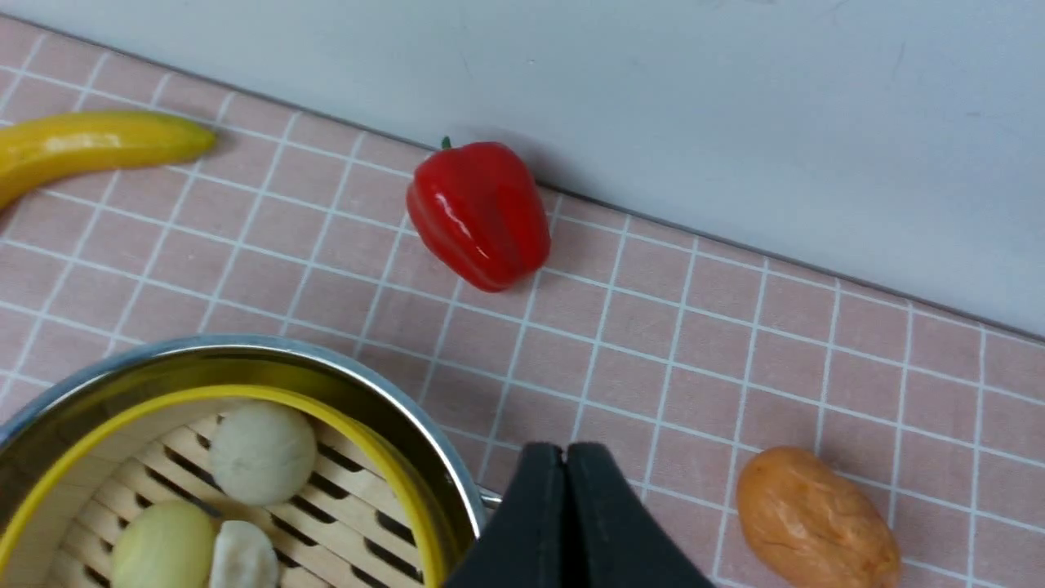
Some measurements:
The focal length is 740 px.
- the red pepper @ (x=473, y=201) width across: 9.1 cm.
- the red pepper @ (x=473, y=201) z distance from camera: 42.4 cm.
